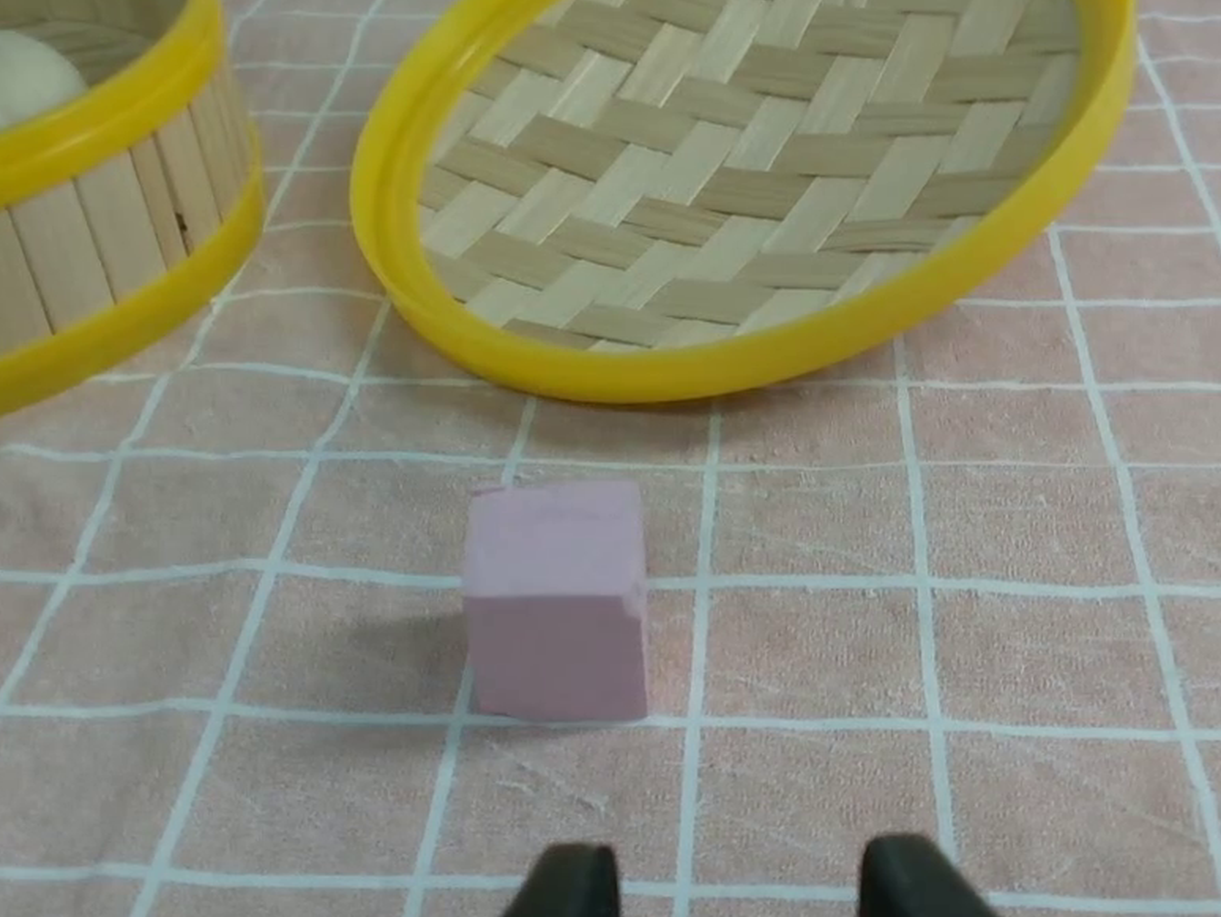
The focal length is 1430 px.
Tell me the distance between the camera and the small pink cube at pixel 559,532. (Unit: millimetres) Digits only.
279
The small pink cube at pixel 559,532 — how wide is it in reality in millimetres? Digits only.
34
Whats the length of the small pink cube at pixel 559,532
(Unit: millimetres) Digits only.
47
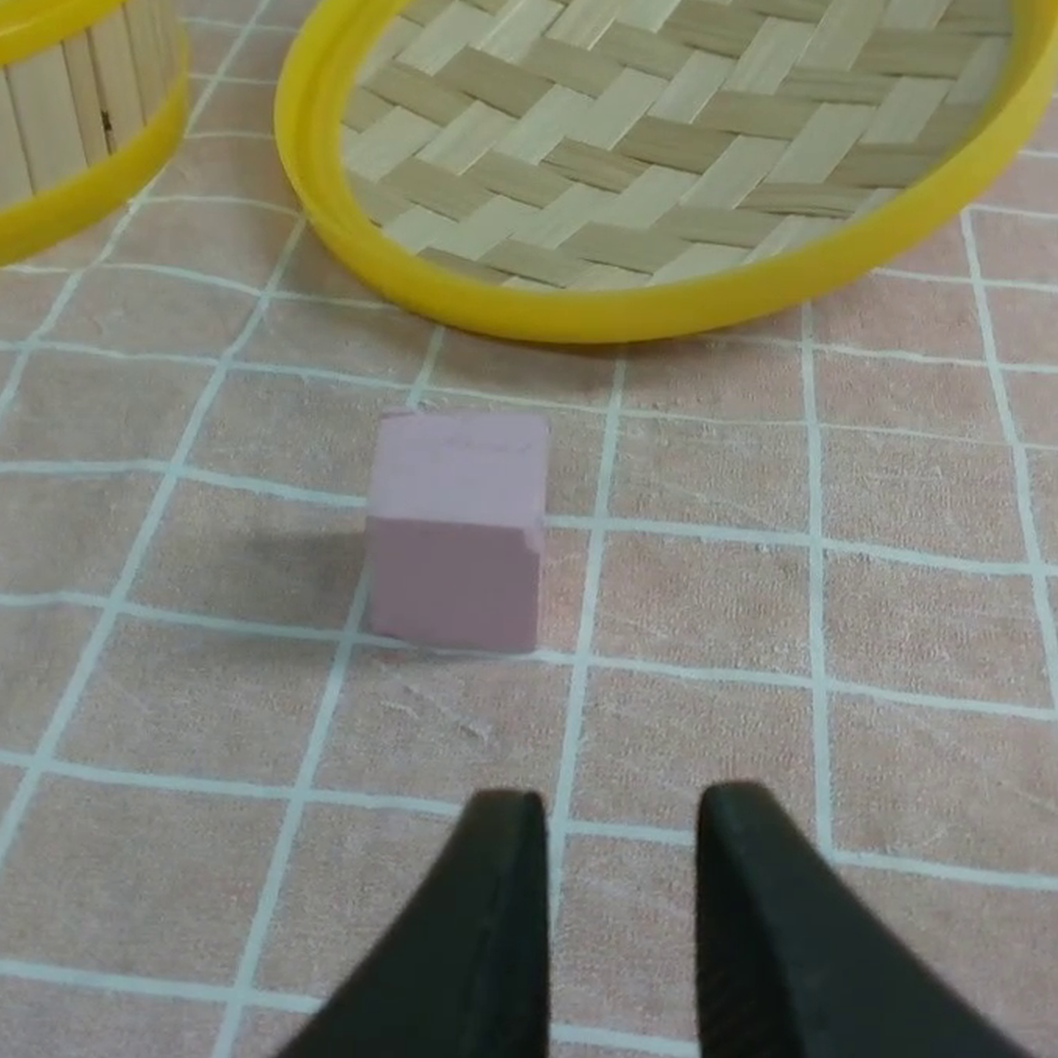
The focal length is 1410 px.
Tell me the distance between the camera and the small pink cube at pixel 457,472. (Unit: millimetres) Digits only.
276
